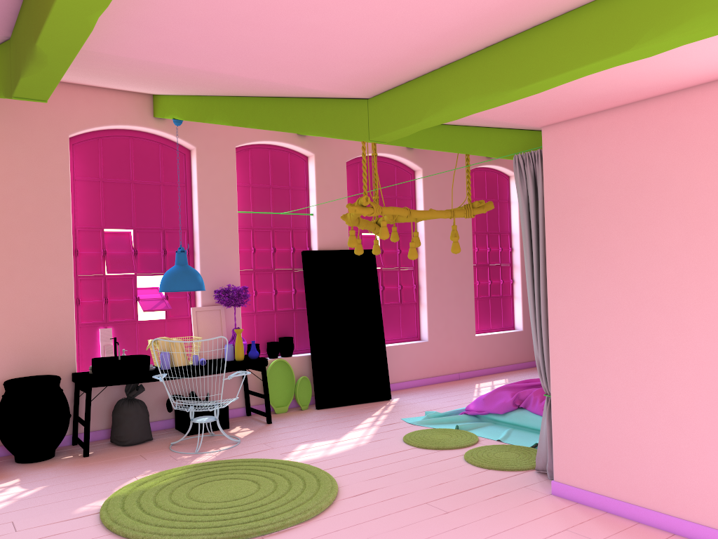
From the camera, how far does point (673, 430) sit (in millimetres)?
4153

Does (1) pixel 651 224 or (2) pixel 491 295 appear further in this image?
(2) pixel 491 295

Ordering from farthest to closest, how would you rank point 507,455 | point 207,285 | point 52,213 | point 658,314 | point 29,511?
point 207,285
point 52,213
point 507,455
point 29,511
point 658,314

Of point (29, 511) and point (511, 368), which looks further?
point (511, 368)

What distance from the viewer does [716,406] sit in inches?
154

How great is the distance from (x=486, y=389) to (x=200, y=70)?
7.33m

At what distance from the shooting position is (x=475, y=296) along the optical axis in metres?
11.1

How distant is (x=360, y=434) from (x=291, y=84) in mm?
4504

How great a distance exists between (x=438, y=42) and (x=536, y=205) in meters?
2.51

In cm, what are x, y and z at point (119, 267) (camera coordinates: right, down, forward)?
(-291, -11, 755)

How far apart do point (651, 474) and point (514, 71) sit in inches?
116

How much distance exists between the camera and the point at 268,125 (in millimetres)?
5171

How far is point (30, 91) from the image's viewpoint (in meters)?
2.79

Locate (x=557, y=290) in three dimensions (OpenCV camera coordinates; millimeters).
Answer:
(1560, 111, 4880)

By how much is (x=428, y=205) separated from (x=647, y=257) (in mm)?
6114

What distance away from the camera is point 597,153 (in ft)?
15.0

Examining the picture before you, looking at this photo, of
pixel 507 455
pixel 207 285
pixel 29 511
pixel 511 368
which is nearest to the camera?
pixel 29 511

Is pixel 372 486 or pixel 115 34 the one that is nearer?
pixel 115 34

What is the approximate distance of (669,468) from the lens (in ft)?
13.7

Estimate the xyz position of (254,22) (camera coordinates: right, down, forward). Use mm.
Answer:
(-463, -1131, 2765)

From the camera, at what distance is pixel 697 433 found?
4.02m

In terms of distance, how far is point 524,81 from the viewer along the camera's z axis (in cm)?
298

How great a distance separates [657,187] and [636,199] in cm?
17
